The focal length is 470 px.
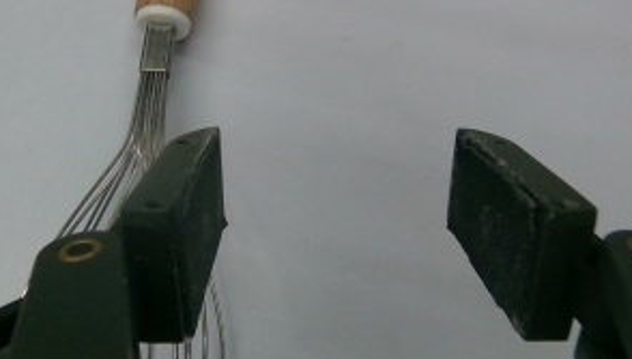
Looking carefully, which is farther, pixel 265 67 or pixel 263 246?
pixel 265 67

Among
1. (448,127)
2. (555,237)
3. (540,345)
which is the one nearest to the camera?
(555,237)

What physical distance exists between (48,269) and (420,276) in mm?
117

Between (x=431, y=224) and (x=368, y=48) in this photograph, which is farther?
(x=368, y=48)

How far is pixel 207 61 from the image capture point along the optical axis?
0.597ft

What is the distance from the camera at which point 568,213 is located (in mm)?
70

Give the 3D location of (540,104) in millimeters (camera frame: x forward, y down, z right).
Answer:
(173, -28, 84)

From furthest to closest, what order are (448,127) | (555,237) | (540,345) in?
(448,127) > (540,345) > (555,237)

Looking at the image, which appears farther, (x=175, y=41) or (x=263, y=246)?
(x=175, y=41)

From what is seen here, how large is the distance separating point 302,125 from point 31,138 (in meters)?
0.102

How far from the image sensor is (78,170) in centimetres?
16.9

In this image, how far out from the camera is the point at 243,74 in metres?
0.180

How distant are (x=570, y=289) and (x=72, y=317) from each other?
7.1 centimetres

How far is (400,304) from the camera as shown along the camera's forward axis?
0.153 metres

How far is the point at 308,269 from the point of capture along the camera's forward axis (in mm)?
157

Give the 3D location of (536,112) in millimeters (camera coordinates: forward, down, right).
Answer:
(172, -25, 82)

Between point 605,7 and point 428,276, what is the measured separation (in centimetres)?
13.4

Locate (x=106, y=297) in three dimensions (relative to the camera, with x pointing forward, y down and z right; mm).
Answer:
(60, 15, -26)

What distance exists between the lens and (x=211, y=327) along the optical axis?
0.151 metres

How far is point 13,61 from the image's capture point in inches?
7.25

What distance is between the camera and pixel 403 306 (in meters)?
0.153

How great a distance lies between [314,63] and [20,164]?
0.116 meters

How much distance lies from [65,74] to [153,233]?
5.69 inches
